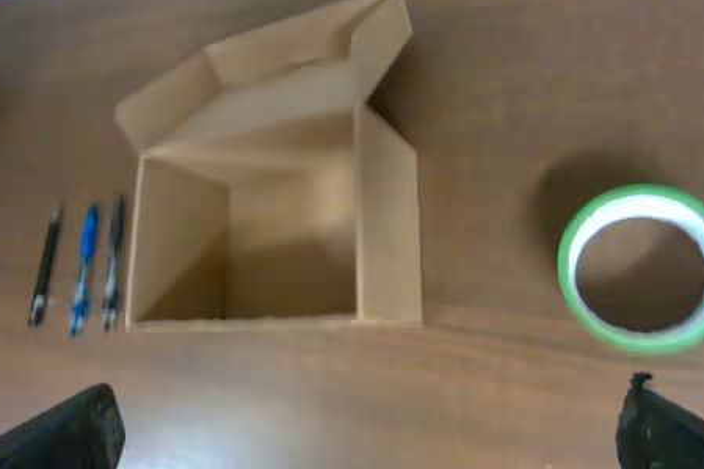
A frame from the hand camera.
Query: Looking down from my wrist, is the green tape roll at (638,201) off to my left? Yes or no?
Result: no
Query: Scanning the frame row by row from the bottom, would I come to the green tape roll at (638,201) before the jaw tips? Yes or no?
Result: no
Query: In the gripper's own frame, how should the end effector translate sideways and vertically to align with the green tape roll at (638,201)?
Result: right: 15.3 centimetres, then down: 3.9 centimetres
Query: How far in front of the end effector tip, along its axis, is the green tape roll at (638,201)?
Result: 20.1 centimetres
